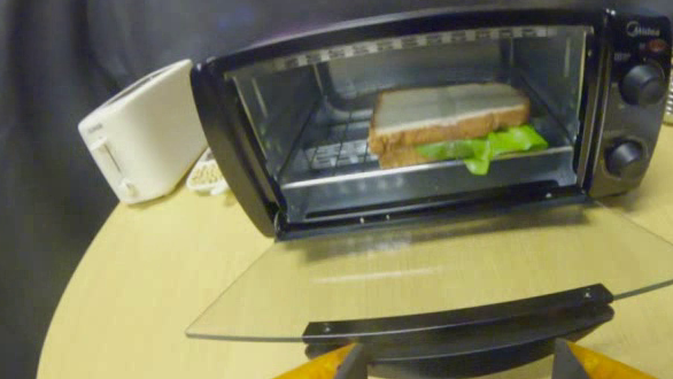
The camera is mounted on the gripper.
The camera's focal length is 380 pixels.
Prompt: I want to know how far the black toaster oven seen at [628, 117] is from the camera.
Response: about 20.9 cm

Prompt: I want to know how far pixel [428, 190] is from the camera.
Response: about 29.6 cm

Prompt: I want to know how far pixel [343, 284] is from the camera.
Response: about 28.6 cm

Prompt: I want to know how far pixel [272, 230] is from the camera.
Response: about 32.0 cm

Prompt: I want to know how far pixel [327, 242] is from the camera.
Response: about 33.6 cm

